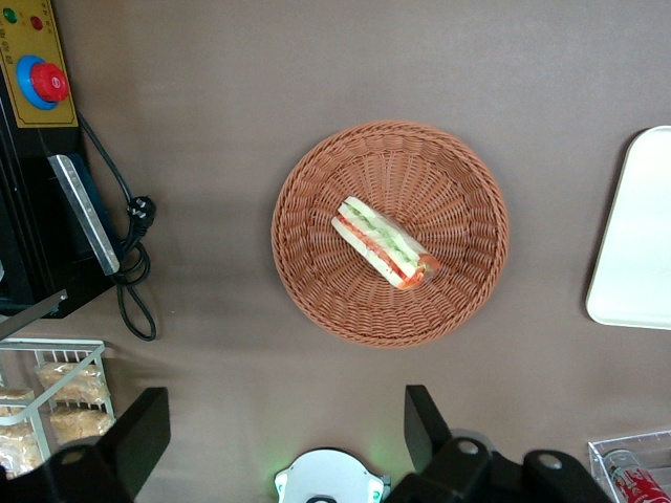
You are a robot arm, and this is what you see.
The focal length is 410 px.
Operator: Has pixel (455, 473) got more than 50 millimeters of space between it and the camera?
Robot: yes
Operator: Estimate the camera's range to pixel (314, 343). No need to be exact.
Robot: 629 millimeters
Operator: What's the range from the camera to pixel (438, 163)? No need to be exact.
Robot: 509 millimeters
Operator: I'd like to know the distance between pixel (314, 343) and pixel (511, 284). No need to be exact.
Robot: 301 millimeters
Operator: Give the depth of pixel (182, 205) relative to the camera. No need to be exact.
Robot: 574 millimeters
Operator: From this vantage point, how far off is pixel (364, 307)? No need to be exact.
Robot: 580 millimeters
Operator: If I'm looking through this camera, how far away is pixel (511, 284)? No need to be exact.
Robot: 569 millimeters
Operator: Is the separation between pixel (368, 84) and the camera under 300 millimeters?
Robot: no
